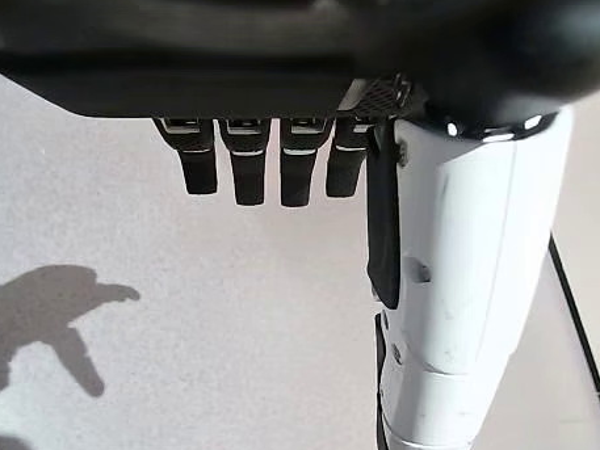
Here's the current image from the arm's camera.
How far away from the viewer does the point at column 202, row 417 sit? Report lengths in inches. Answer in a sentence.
From where the picture was taken, the point at column 202, row 417 is about 23.5 in away.
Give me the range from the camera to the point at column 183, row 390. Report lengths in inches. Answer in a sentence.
The point at column 183, row 390 appears at a camera distance of 23.4 in.
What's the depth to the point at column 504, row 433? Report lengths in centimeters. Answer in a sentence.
The z-distance from the camera to the point at column 504, row 433 is 103.3 cm.
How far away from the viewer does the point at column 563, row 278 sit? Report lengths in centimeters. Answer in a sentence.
Seen from the camera, the point at column 563, row 278 lies at a depth of 149.3 cm.
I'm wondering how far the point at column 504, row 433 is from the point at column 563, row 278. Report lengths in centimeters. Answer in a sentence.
The estimated distance from the point at column 504, row 433 to the point at column 563, row 278 is 68.8 cm.
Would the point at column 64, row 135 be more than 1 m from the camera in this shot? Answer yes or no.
no
